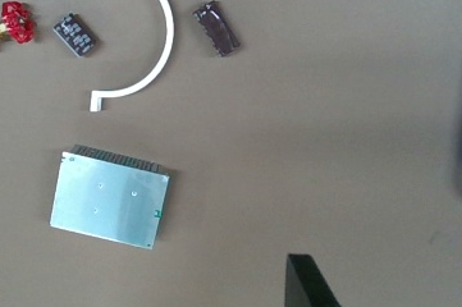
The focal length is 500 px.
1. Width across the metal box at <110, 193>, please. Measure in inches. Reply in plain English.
It measures about 5.0in.
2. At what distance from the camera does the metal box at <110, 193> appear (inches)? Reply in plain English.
Roughly 23.5in from the viewpoint.
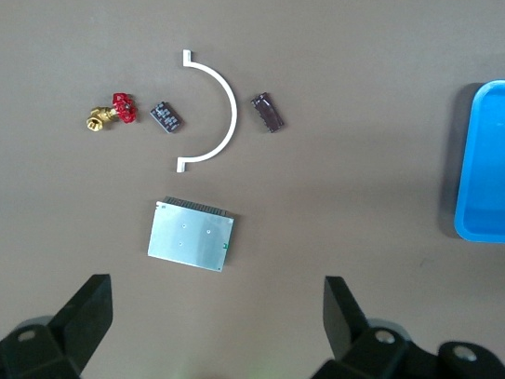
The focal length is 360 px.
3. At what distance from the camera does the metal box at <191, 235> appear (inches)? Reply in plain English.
Roughly 23.7in from the viewpoint.
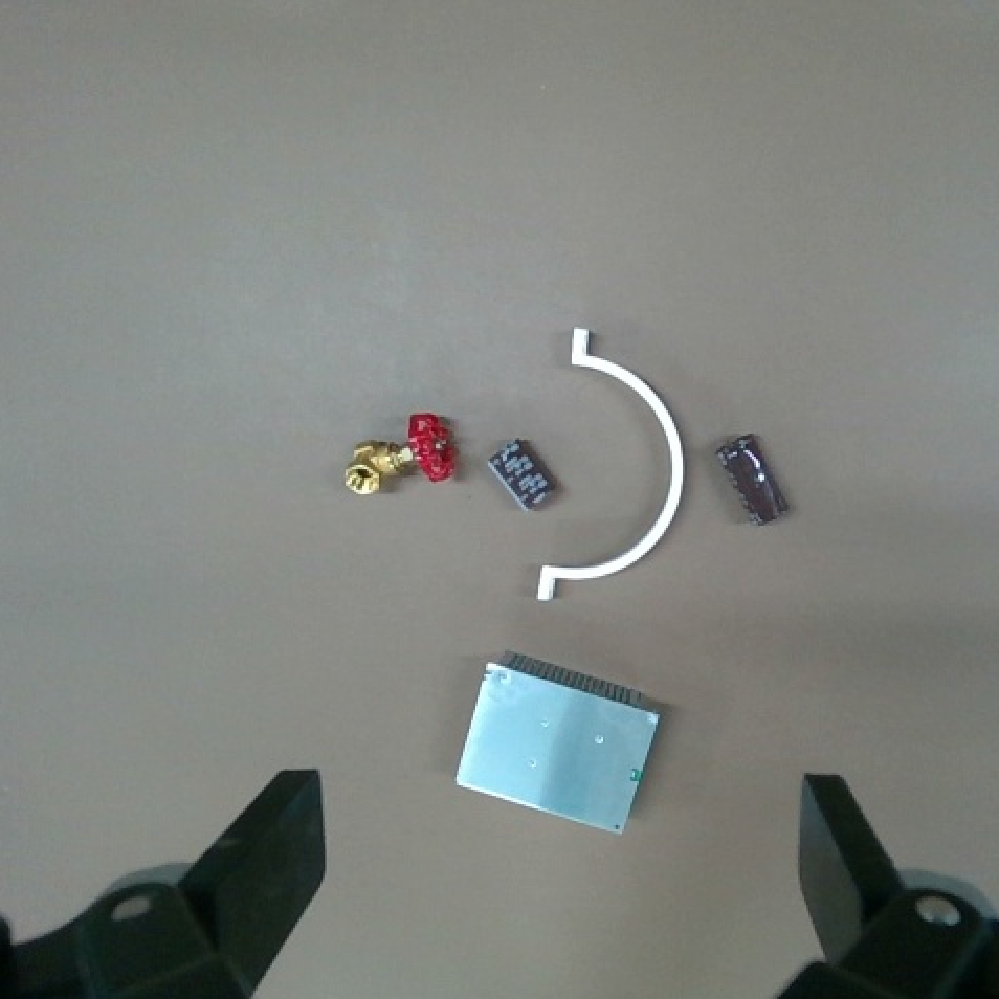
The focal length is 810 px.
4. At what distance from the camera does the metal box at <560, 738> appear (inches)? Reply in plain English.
Roughly 23.3in from the viewpoint.
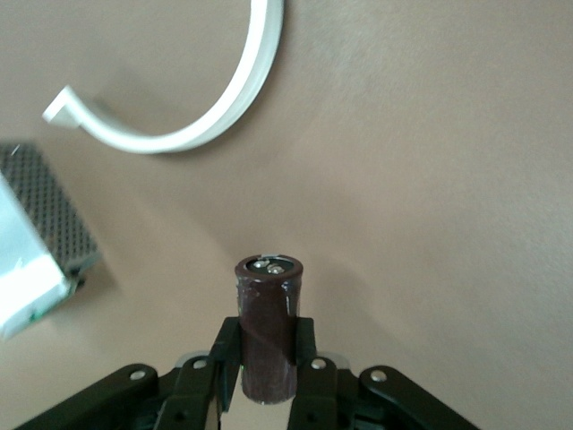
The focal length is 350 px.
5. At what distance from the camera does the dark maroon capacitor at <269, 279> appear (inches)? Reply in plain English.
Roughly 5.7in from the viewpoint.
